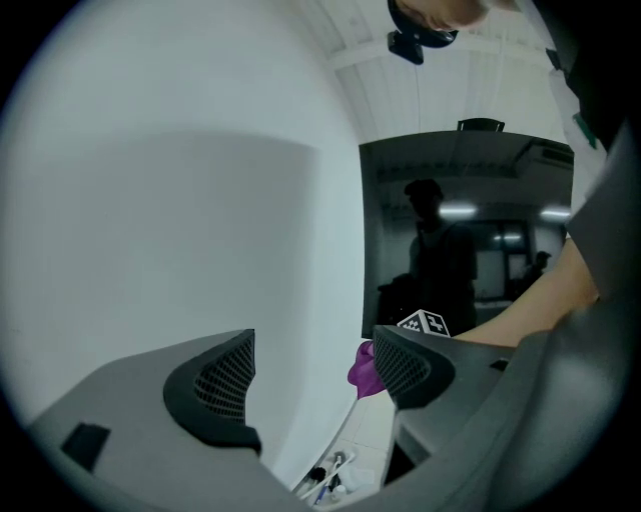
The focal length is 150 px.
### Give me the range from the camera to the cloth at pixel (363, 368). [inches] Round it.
It's roughly 12 inches from the lens.

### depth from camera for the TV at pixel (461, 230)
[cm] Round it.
34 centimeters, roughly.

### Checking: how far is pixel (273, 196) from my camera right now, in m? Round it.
I'd say 0.34 meters.

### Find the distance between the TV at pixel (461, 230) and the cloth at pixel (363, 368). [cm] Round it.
Around 46 centimeters, point to point.

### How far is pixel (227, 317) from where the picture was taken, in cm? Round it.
About 23 centimeters.

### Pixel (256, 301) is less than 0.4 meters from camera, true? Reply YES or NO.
YES

